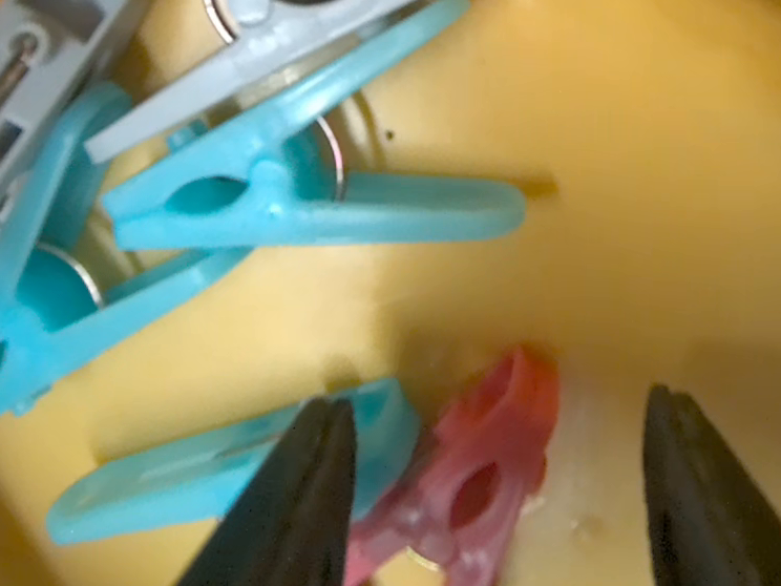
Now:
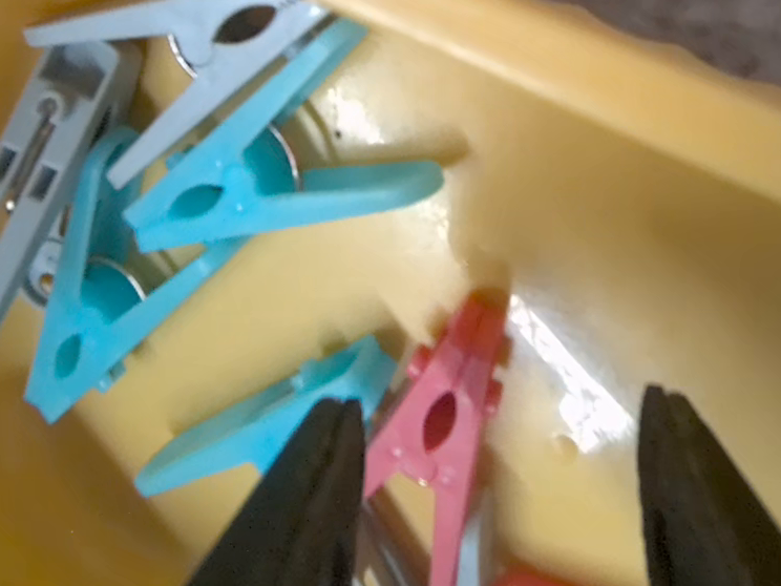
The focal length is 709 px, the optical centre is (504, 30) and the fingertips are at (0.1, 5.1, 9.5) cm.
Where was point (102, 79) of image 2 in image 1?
[101, 19]
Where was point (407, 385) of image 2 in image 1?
[442, 446]
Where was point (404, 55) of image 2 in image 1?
[495, 54]
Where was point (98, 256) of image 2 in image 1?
[46, 244]
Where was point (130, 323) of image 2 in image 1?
[79, 337]
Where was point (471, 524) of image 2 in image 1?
out of view
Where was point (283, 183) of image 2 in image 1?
[323, 188]
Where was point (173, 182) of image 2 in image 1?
[180, 166]
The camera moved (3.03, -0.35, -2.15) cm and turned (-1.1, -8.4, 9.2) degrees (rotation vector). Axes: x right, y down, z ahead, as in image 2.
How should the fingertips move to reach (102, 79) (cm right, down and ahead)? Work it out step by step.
Match in image 1: (101, 19)
Lens distortion: small
Without the rotation = (101, 19) rotated by (1.1, 8.4, -9.2) degrees = (231, 59)
Shift in x = 231 - 102 = 129 px
Pixels from centre = 231 - 504 = -273 px
Depth = (focal length * move right - pixels from centre * move ahead) / shift = (709 * 3.03 - (-273) * (-2.15)) / 129 = (2148.27 - 586.95) / 129 = 1561.32 / 129 = 12.1 cm
Right of the camera = (x - centre x) * depth / focal length = (102 - 504) * 12.1 / 709 = -6.9 cm
Down from the camera = (y - centre y) * depth / focal length = (79 - 30) * 12.1 / 709 = 0.8 cm
From the fingertips = (right, down, depth) - fingertips = (-6.9, 0.8, 12.1) - (0.1, 5.1, 9.5) = (-7.0, -4.3, 2.6) cm
Between the fingers? no
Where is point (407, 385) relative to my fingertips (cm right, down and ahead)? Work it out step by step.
Match in image 1: (442, 446)
Lens distortion: small
Without the rotation = (442, 446) rotated by (1.1, 8.4, -9.2) degrees = (612, 426)
Shift in x = 612 - 407 = 205 px
Pixels from centre = 612 - 504 = 108 px
Depth = (focal length * move right - pixels from centre * move ahead) / shift = (709 * 3.03 - 108 * (-2.15)) / 205 = (2148.27 - (-232.2)) / 205 = 2380.47 / 205 = 11.6 cm
Right of the camera: about -1.6 cm
Down from the camera: about 5.4 cm
From the fingertips = (right, down, depth) - fingertips = (-1.6, 5.4, 11.6) - (0.1, 5.1, 9.5) = (-1.7, 0.3, 2.1) cm
Between the fingers? no
